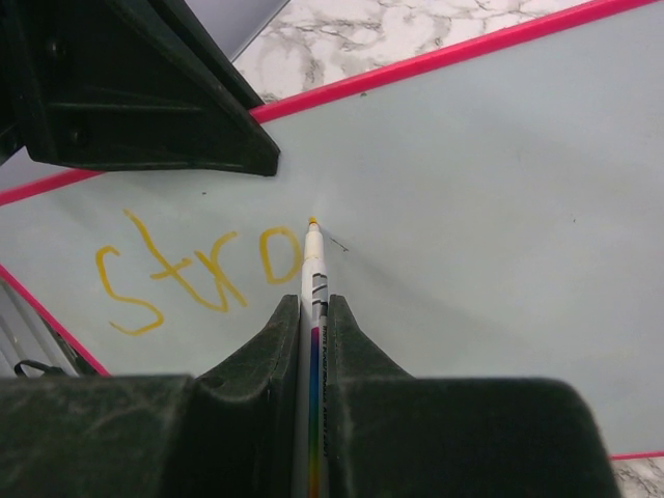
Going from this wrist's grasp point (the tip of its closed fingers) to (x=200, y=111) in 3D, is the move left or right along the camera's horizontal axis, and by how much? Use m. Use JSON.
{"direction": "left", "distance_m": 0.041}

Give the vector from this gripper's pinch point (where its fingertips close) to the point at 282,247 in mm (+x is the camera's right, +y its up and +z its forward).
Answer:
(-18, 21, 39)

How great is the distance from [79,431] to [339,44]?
0.586m

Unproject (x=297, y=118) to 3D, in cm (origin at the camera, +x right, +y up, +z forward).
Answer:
(-1.4, 5.0, 15.3)

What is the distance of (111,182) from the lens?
0.558 ft

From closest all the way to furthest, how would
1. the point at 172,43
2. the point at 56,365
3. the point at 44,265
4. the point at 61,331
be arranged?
the point at 172,43 < the point at 44,265 < the point at 61,331 < the point at 56,365

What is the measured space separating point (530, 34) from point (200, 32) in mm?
114

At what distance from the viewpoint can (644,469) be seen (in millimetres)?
295

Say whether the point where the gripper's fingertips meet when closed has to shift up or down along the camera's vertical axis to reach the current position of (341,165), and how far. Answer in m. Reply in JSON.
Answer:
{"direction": "up", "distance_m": 0.054}

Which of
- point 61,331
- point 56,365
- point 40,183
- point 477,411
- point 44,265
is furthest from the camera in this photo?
point 56,365

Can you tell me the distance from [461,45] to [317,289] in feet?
0.322

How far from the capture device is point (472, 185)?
0.167 m

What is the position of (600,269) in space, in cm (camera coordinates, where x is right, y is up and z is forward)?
(12.4, -0.8, 18.8)

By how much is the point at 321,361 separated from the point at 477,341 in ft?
0.509

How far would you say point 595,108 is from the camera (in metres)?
0.148

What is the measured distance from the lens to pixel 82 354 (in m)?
0.234

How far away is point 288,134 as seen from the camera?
0.157 metres

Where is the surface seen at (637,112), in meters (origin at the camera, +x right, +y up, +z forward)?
(0.111, 0.051, 0.148)

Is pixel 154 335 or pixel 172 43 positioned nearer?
pixel 172 43

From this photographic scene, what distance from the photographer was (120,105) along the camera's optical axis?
0.134m

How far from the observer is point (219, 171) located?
0.167 metres

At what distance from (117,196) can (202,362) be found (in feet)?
0.363

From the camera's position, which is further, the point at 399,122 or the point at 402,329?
the point at 402,329

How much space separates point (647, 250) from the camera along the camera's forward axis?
0.595ft

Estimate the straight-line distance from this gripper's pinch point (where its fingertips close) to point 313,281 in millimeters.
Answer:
9

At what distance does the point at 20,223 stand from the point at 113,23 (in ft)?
0.374
